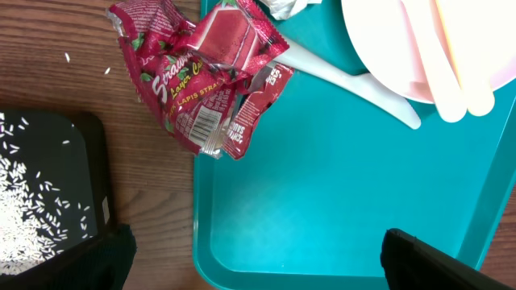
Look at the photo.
Determine the lateral and vertical displacement of the end effector required to align it with the red wrapper at (235, 39) in the gripper's frame.

1.5 cm left, 5.9 cm up.

In a straight line, how far is the white utensil at (445, 88) from the fingertips?

19.7 cm.

What's the forward offset of the teal tray at (343, 176) from the fingertips along the tool axis?

14.3 cm.

Given the gripper's current pointing direction, how far ahead of the fingertips is the red wrapper at (235, 39)?

12.4 cm.

Does the teal tray at (343, 176) lie left or right of the jaws?

Right.

